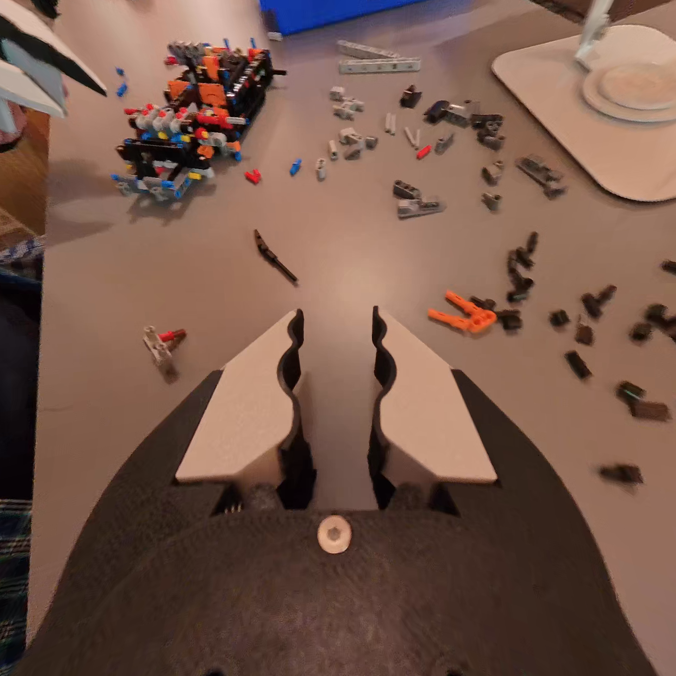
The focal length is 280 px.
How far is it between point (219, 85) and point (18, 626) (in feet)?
1.291

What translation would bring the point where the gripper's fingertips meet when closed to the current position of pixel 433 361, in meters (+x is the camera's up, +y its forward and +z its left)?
(-0.023, -0.056, -0.032)

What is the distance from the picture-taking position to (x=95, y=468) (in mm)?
162

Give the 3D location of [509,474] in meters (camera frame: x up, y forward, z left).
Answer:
(-0.030, 0.063, -0.038)

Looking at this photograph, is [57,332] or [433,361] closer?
[433,361]

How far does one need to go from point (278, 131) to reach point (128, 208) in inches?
6.28

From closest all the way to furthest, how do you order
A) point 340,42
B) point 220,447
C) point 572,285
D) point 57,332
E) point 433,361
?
point 220,447
point 433,361
point 572,285
point 57,332
point 340,42

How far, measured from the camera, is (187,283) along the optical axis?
0.700 ft

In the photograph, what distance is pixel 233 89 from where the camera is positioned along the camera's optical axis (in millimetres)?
271

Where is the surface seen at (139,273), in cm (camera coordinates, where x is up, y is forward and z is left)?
(5.1, 22.1, 15.5)

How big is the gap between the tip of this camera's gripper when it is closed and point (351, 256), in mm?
74

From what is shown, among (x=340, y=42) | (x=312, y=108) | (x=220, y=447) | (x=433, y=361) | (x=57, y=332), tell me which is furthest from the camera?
(x=340, y=42)

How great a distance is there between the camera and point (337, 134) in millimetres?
271

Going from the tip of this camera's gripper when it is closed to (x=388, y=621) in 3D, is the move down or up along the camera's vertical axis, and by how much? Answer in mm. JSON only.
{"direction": "down", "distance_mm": 55}

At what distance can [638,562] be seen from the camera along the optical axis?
124mm

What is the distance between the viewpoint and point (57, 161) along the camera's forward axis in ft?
0.966

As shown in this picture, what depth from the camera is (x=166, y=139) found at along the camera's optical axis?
24.2cm

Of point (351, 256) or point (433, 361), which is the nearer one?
point (433, 361)

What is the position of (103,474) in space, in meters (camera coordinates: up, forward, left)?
(-0.077, 0.161, 0.133)

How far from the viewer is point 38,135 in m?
0.529

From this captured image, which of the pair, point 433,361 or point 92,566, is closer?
point 92,566

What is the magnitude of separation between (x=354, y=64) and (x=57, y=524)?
0.456 metres

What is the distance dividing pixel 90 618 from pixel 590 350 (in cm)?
22.3

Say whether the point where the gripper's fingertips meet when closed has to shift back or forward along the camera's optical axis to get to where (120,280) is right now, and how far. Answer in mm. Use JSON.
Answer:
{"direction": "forward", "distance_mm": 68}

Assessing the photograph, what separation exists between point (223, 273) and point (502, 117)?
27.3 cm

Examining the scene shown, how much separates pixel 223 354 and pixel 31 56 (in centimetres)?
28.0

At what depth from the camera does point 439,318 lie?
178 mm
